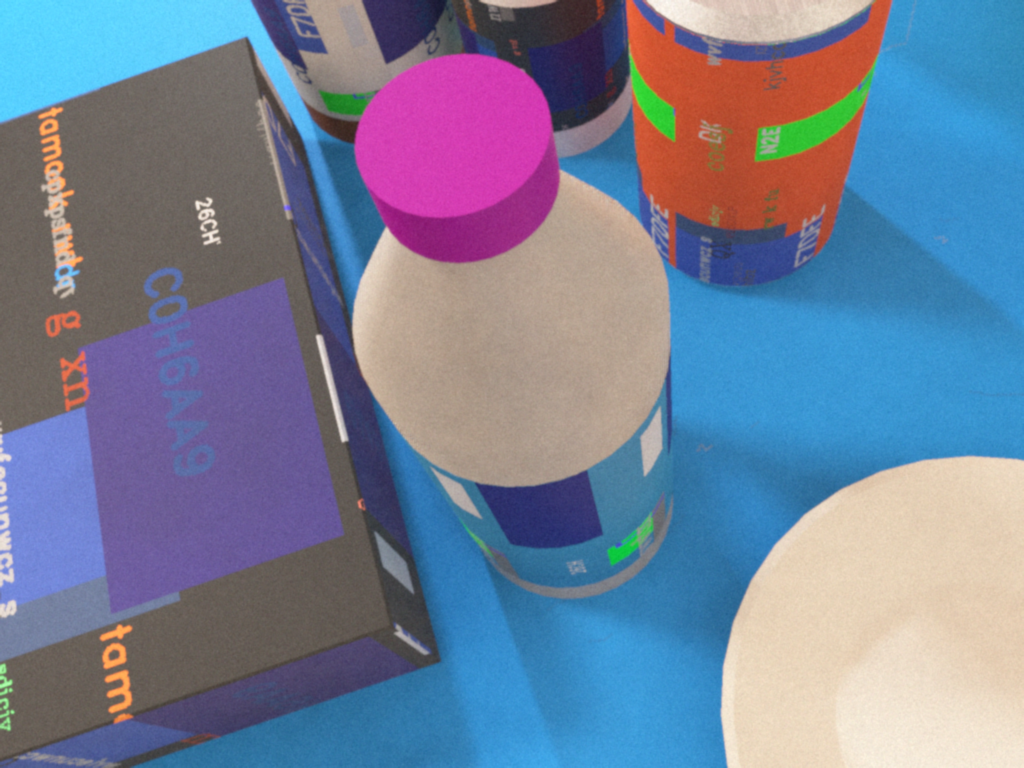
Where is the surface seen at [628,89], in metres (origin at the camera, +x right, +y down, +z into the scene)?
(0.042, -0.106, 0.363)

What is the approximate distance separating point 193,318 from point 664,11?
0.517ft

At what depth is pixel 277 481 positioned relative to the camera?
27.1 centimetres

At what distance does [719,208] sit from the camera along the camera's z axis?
29.3 cm

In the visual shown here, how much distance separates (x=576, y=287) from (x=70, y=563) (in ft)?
0.57

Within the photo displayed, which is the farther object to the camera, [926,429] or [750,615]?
[926,429]

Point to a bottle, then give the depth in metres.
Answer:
(515, 329), 0.172 metres

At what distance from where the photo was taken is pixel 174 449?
0.28 m

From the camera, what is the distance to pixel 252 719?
29.4 cm

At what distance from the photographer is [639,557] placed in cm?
29.0

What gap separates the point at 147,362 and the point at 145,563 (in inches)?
2.36

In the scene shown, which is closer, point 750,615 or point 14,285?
point 750,615

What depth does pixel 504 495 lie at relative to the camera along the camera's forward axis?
21.2 cm

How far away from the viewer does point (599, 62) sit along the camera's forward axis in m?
0.33

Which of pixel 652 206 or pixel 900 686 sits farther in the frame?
pixel 652 206

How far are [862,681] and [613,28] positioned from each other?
212 millimetres

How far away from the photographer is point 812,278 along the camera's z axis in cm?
33.4

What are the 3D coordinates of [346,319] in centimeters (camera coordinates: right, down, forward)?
(-5.6, -2.2, 34.4)
